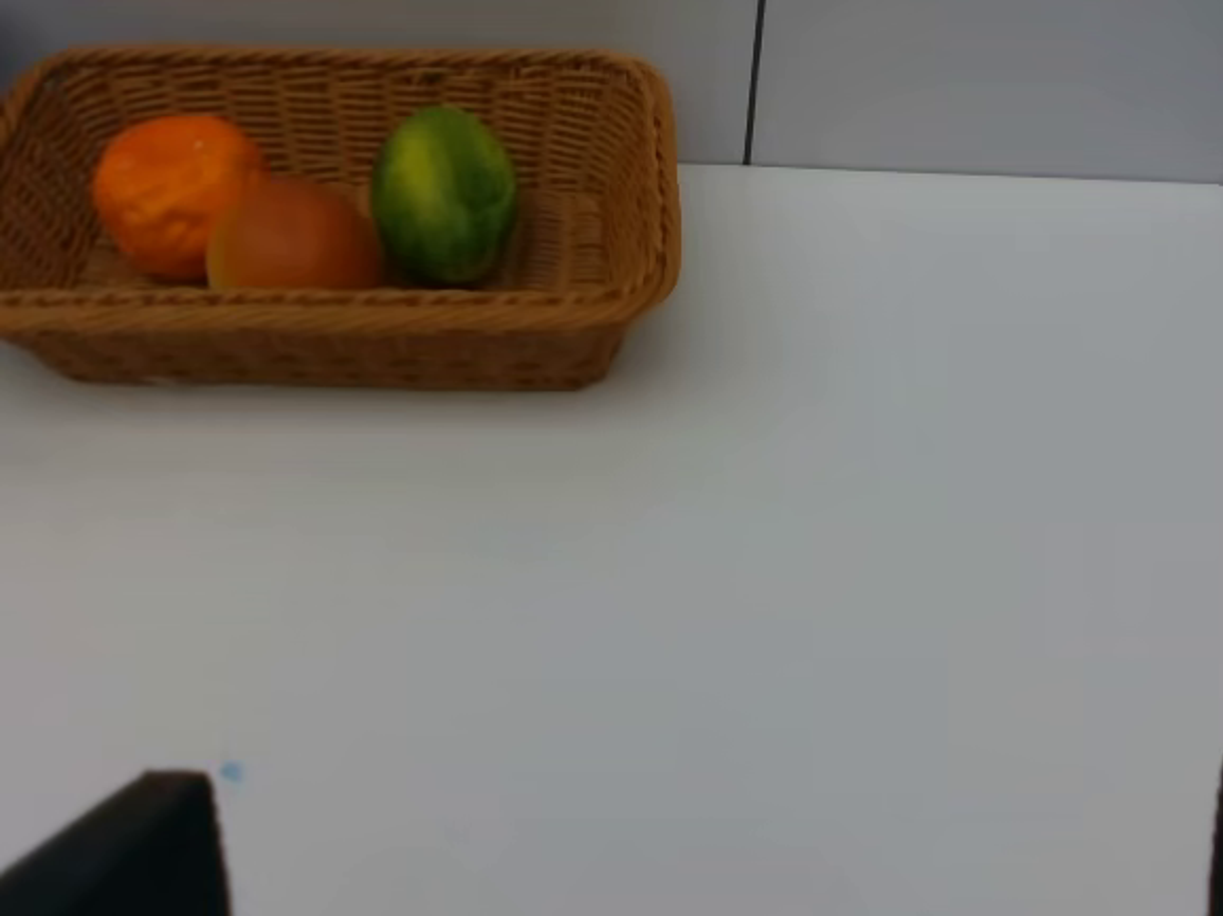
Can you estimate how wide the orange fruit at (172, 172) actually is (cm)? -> approx. 5.7 cm
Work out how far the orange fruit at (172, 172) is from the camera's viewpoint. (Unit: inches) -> approx. 20.8 in
